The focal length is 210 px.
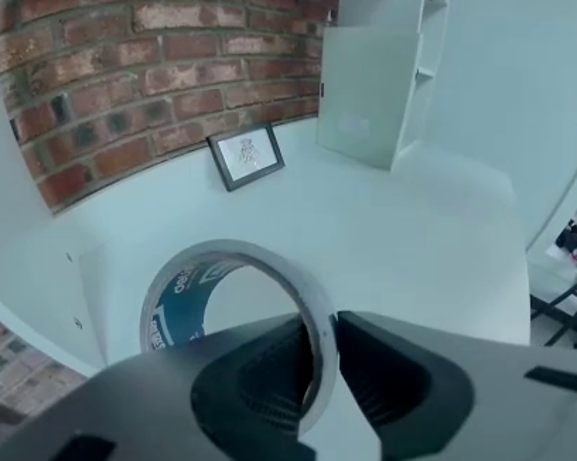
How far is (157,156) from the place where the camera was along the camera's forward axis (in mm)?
411

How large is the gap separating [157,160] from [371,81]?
0.510m

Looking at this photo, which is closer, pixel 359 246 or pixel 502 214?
pixel 359 246

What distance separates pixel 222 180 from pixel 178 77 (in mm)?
231

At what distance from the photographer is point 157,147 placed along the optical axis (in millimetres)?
402

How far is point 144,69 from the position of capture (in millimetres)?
299

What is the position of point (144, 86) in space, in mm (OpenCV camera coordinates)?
(-280, -255, 318)

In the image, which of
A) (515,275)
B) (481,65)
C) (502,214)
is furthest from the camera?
(481,65)

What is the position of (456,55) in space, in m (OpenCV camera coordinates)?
(0.538, -0.574, 0.429)

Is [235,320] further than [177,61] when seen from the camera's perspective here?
No

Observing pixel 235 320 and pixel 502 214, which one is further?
pixel 502 214

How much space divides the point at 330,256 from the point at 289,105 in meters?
0.502

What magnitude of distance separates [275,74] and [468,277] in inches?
25.11

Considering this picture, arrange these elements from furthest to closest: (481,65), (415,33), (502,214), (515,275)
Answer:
(481,65) → (502,214) → (415,33) → (515,275)

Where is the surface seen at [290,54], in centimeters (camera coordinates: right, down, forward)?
(-1.1, -48.7, 48.1)

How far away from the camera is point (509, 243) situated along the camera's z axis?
292 millimetres

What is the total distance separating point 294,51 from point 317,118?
20.7 cm

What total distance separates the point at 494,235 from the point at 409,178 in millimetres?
240

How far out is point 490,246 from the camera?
0.294 m

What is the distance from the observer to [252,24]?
36.7 centimetres

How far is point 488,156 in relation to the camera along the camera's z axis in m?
0.530

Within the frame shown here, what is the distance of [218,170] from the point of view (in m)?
0.418

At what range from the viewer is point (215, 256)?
0.110 meters
